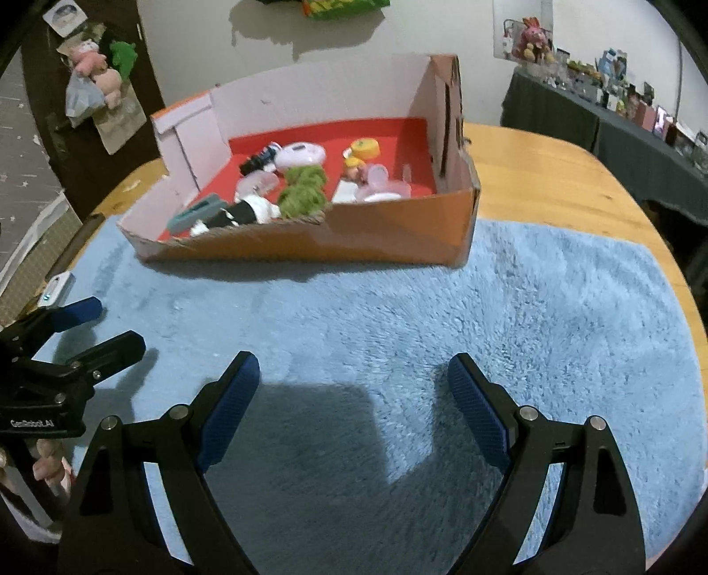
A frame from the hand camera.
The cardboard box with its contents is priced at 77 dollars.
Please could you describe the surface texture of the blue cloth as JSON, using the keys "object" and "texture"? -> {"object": "blue cloth", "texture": "soft and fluffy"}
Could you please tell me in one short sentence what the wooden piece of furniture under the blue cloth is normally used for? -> It is a table, normally used for placing things on or working at.
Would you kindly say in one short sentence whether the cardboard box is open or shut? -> The cardboard box is open.
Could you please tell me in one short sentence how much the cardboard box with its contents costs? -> The cardboard box with its contents costs 77 dollars.
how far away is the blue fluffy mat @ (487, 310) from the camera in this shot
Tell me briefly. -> Estimated at 13.0 cm.
